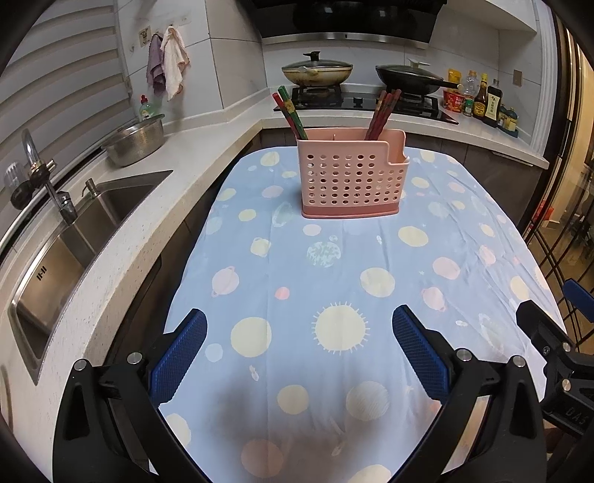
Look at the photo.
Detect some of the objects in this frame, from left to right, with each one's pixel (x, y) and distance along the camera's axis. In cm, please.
stainless steel pot: [129, 145], 56.8 cm
dish soap bottle: [147, 110], 68.8 cm
chopstick: [289, 105], 26.6 cm
stainless steel pot: [315, 72], 72.7 cm
black gas stove: [333, 97], 86.8 cm
pink plastic basket: [343, 174], 34.1 cm
chopstick: [383, 116], 31.5 cm
black wok: [409, 80], 68.1 cm

